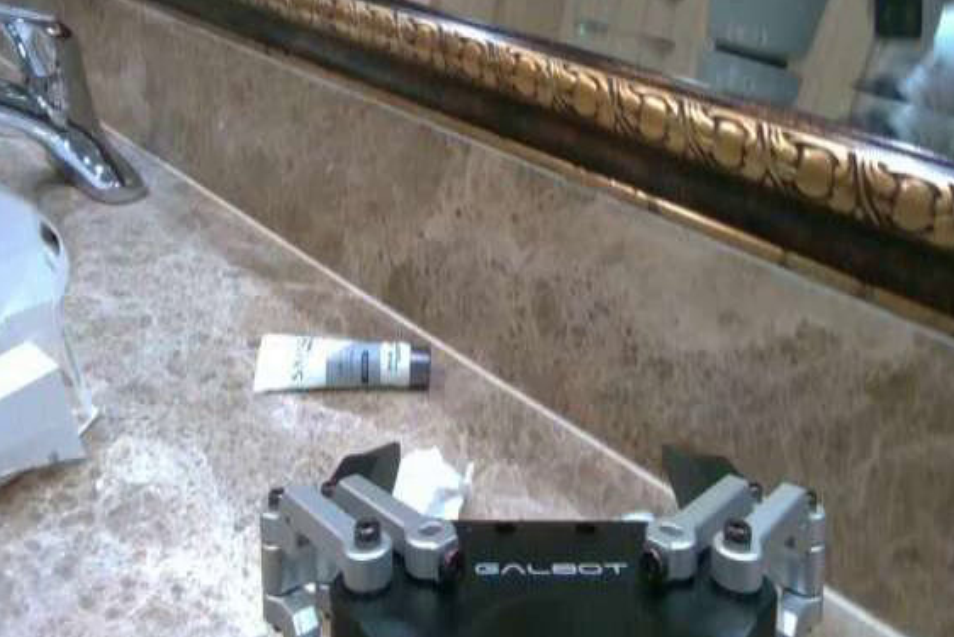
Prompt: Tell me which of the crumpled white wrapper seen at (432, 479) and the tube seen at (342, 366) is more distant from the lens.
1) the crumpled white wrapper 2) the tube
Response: 2) the tube

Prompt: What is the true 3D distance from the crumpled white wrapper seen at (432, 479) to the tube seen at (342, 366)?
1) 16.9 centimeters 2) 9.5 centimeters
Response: 2) 9.5 centimeters

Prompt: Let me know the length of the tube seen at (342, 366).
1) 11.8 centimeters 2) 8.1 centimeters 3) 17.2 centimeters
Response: 1) 11.8 centimeters

